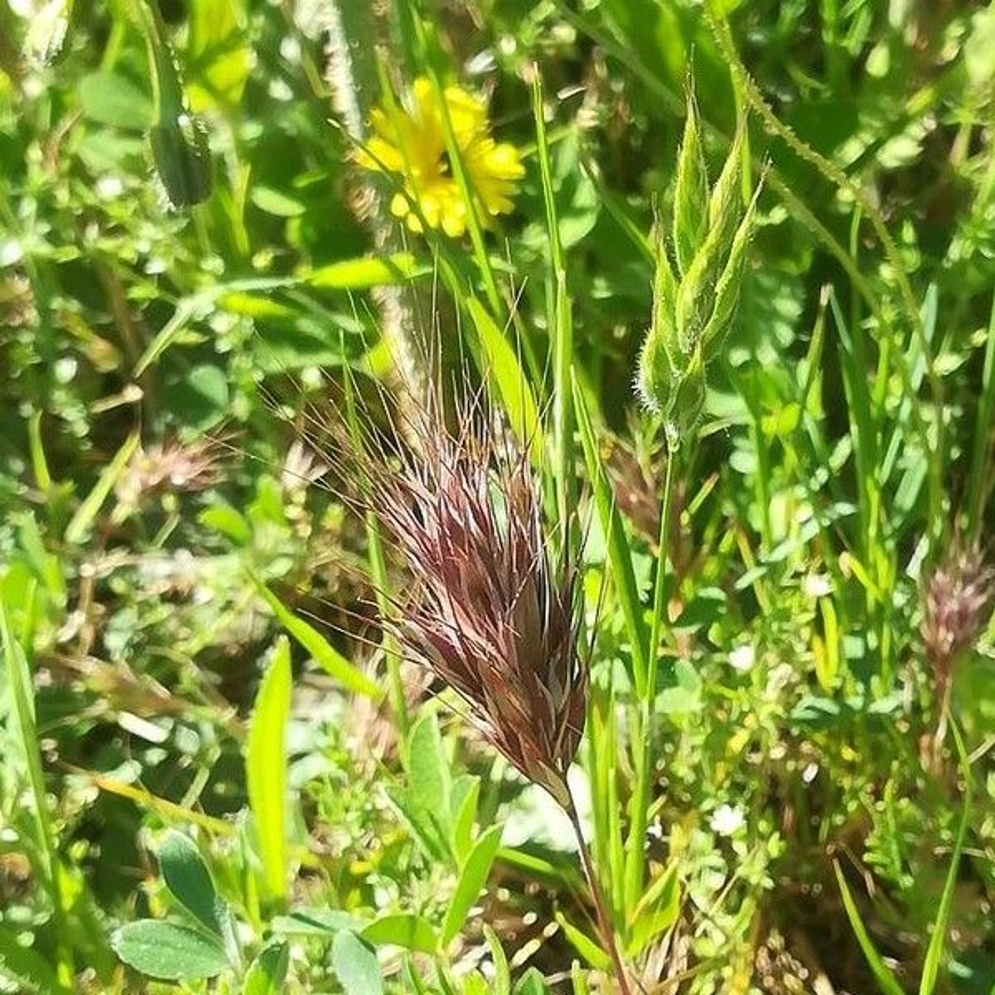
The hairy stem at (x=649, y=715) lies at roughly 20.3cm from the camera.
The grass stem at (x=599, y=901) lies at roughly 19.9cm from the camera.
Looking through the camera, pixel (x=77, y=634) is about 26.9cm away.
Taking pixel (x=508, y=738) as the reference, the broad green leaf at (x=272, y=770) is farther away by 4.3cm.
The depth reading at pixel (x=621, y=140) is 27.4cm.
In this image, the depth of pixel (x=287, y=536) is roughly 26.2cm.
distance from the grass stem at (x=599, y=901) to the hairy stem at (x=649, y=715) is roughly 1.7cm
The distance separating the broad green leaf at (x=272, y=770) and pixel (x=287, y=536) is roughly 4.3cm.
